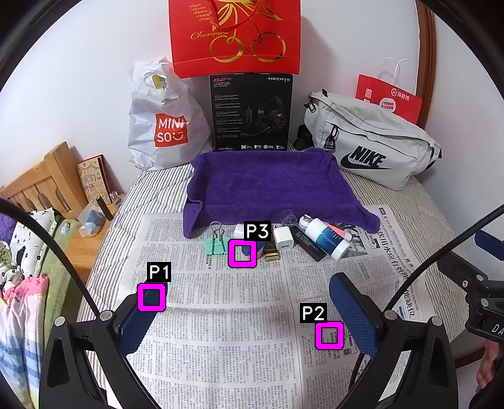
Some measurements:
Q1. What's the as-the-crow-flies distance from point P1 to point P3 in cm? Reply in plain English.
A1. The direct distance between point P1 and point P3 works out to 19.8 cm.

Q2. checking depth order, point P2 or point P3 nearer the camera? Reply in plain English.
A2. Comparing how far point P2 and point P3 are from the camera, the nearer is point P2.

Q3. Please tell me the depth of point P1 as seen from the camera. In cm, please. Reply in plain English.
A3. The z-distance from the camera to point P1 is 8.5 cm.

